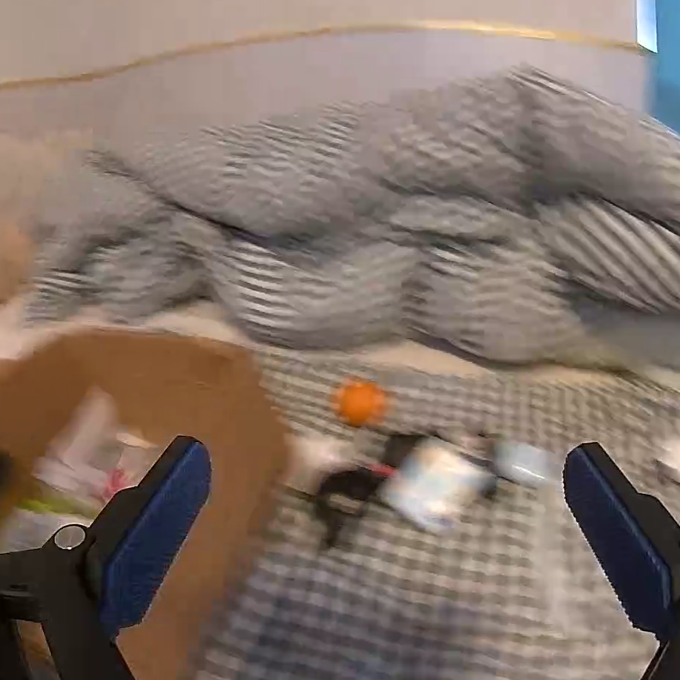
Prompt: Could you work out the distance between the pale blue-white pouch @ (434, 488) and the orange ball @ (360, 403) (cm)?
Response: 15.3

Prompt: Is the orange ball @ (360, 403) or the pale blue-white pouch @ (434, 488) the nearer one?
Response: pale blue-white pouch

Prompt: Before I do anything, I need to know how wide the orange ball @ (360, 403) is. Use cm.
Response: 6.1

